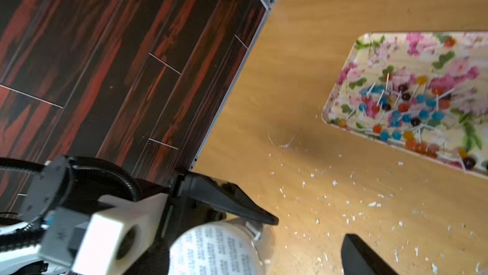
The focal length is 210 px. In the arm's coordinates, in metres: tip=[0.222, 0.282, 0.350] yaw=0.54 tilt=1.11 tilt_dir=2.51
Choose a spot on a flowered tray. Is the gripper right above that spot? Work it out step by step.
Flowered tray: at (475, 117)
Where the gripper would land: (387, 253)
Error right in the picture ≈ 0.166 m
Error up in the picture ≈ 0.168 m
Picture right, in the arm's axes = (cos(yaw), sin(yaw)) = (cos(0.54), sin(0.54)) = (0.858, 0.514)
Picture up, in the arm's axes = (-sin(yaw), cos(yaw)) = (-0.514, 0.858)
Move = error right × picture right + error up × picture up = 0.166 × (0.858, 0.514) + 0.168 × (-0.514, 0.858) = (0.056, 0.229) m
New position = tip + move = (0.222, 0.282) + (0.056, 0.229) = (0.278, 0.511) m
Length of the move = √(0.056² + 0.229²) = 0.236 m
Lined up (within 0.02 m)? 0.236 ≥ 0.02, so no
